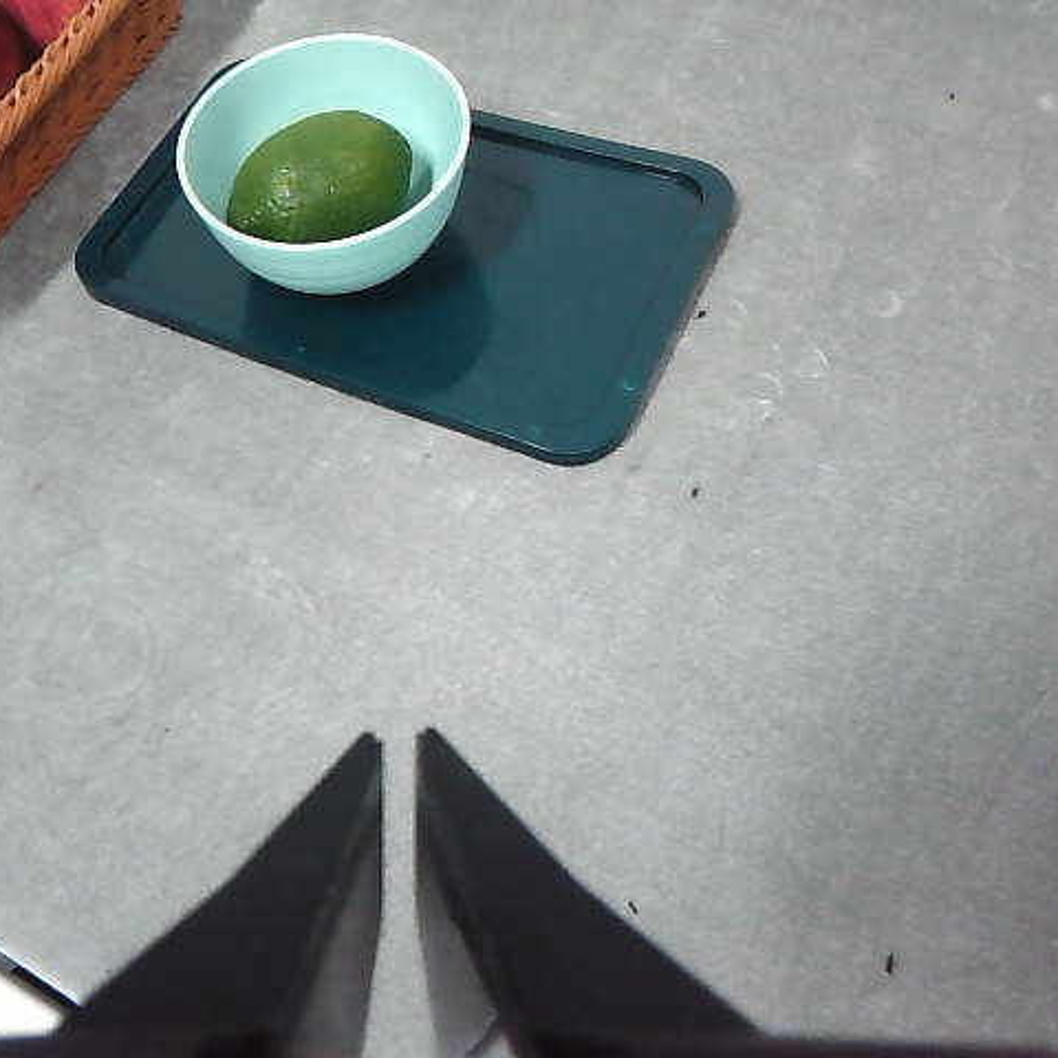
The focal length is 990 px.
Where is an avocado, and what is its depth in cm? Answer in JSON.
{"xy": [318, 177], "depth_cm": 39.1}
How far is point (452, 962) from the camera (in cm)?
9.1
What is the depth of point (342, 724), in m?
0.35
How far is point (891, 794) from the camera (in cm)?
31.5
